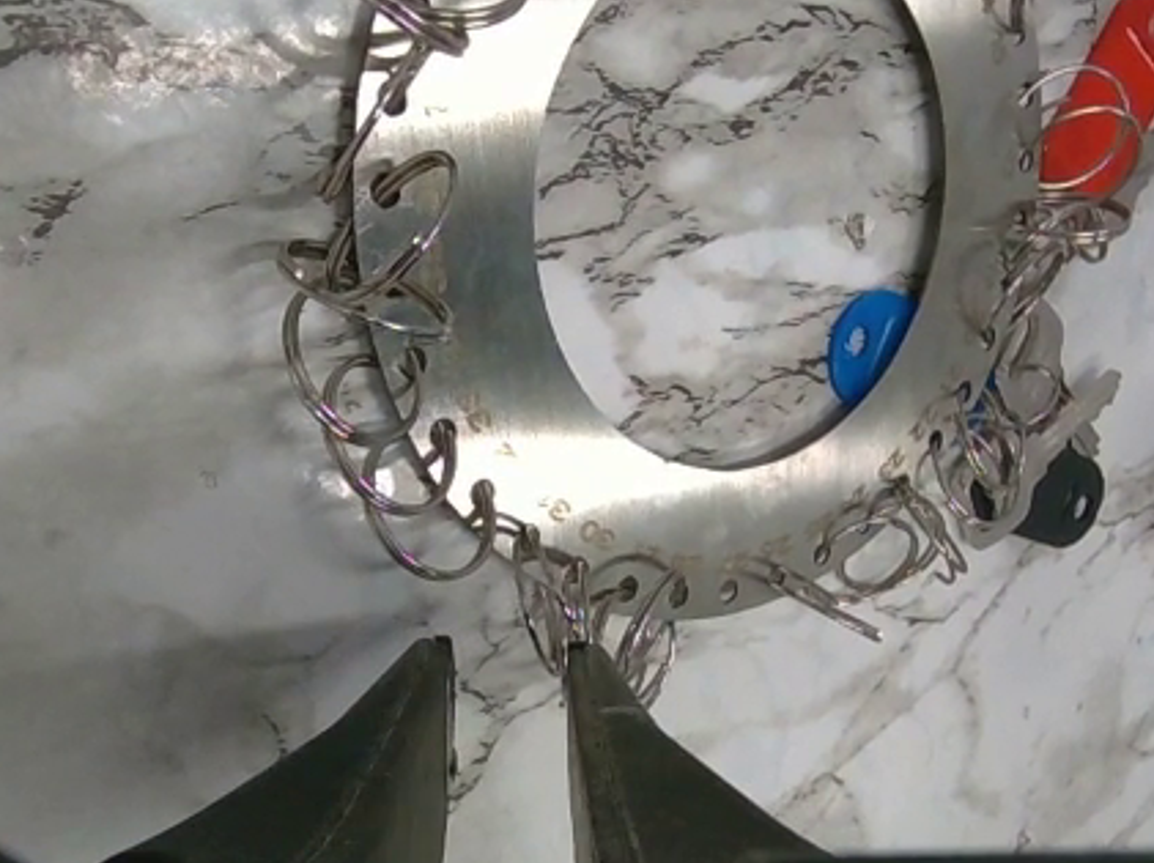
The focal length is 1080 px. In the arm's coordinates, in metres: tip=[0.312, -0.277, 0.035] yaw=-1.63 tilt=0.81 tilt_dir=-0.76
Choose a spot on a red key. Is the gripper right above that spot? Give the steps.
Red key: at (1089, 149)
Spot straight below the gripper: (437, 624)
Error right in the image ≈ 0.149 m
Error up in the image ≈ 0.074 m
Image right, in the arm's axes = (cos(yaw), sin(yaw)) = (cos(-1.63), sin(-1.63)) = (-0.059, -0.998)
Image up, in the arm's axes = (-sin(yaw), cos(yaw)) = (0.998, -0.059)
Move = error right * image right + error up * image up = 0.149 * (-0.059, -0.998) + 0.074 * (0.998, -0.059) = (0.065, -0.153) m
New position = tip + move = (0.312, -0.277) + (0.065, -0.153) = (0.377, -0.430) m
Length of the move = sqrt(0.065^2 + (-0.153)^2) = 0.166 m
Lined up (within 0.02 m)? 0.166 >= 0.02, so no
